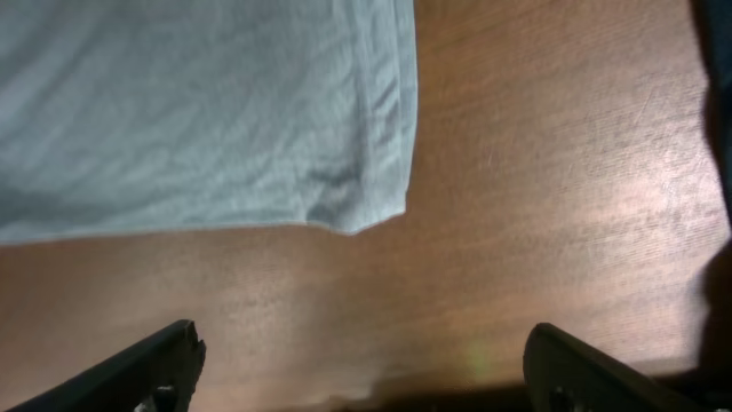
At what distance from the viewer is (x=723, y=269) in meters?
0.194

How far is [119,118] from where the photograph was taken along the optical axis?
21.7 centimetres

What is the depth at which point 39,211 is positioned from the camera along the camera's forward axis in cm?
26.4

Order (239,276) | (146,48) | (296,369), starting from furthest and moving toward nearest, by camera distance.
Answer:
(296,369), (239,276), (146,48)

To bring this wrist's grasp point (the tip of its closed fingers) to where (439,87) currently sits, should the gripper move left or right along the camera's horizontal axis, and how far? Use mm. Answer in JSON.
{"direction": "right", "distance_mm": 37}

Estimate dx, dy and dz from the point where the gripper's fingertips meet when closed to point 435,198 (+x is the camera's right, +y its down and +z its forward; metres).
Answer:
(0.040, -0.038, 0.110)

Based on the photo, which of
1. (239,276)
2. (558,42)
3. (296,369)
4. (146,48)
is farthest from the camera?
(296,369)

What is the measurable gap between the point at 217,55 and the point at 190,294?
176 mm

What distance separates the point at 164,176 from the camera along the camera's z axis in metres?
0.230

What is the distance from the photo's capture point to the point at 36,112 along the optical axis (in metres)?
0.225

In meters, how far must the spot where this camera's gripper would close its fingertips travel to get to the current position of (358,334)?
0.178

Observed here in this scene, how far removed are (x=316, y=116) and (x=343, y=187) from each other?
42 mm

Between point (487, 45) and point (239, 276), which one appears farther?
point (239, 276)

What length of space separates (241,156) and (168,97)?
0.050 metres

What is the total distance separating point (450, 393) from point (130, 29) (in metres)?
0.308

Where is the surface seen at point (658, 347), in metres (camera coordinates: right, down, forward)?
(0.180, 0.087, 0.224)

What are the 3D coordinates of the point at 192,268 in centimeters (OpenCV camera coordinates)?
(-12.1, 4.5, 26.2)

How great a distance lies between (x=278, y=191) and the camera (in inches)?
8.67

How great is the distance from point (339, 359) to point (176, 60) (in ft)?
0.740

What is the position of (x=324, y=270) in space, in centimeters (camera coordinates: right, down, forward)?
(-2.5, 4.3, 24.2)

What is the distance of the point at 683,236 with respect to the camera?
0.190 metres

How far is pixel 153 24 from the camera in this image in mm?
188

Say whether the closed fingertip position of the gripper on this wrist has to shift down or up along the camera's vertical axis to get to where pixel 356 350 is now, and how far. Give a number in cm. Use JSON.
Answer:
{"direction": "down", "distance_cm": 7.2}

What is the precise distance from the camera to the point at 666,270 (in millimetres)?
200

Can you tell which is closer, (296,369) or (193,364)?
(193,364)

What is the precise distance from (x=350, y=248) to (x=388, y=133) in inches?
3.04

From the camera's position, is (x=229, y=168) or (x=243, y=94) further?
(x=229, y=168)
